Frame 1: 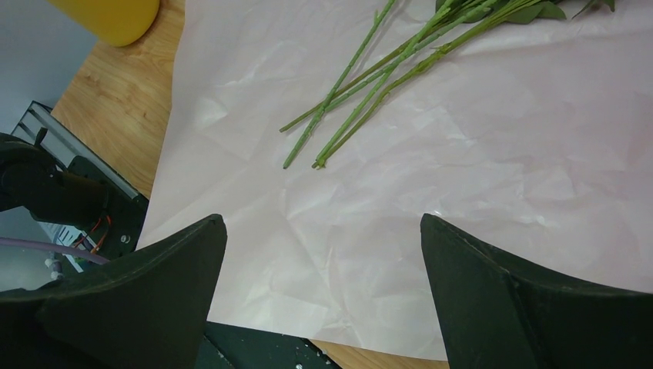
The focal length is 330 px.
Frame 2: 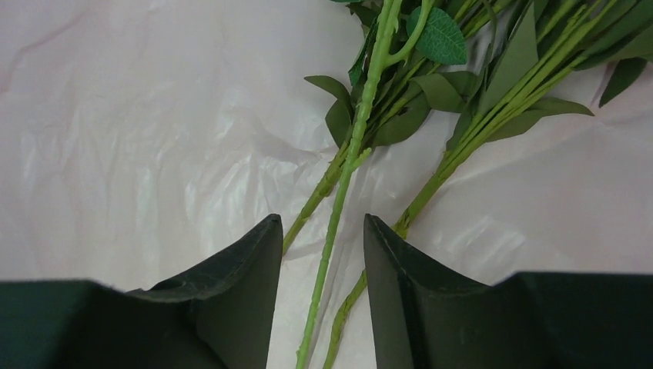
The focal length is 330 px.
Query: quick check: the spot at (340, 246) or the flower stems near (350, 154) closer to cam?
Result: the flower stems near (350, 154)
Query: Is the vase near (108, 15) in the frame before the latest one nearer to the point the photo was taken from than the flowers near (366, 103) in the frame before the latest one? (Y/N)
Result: N
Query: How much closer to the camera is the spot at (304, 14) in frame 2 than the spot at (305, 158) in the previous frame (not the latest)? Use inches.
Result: 6.2 in
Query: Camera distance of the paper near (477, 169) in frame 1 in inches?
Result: 10.9 in
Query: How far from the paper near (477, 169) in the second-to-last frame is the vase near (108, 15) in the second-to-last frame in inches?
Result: 20.6 in
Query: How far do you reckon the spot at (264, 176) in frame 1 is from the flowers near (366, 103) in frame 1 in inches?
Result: 5.2 in
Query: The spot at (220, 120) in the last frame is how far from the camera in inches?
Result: 8.0 in
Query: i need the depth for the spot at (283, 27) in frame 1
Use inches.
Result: 15.8 in
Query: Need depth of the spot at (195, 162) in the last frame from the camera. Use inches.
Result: 8.3 in
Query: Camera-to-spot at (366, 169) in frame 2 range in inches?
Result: 7.1 in
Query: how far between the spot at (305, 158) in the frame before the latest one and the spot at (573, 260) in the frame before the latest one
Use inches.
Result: 9.5 in
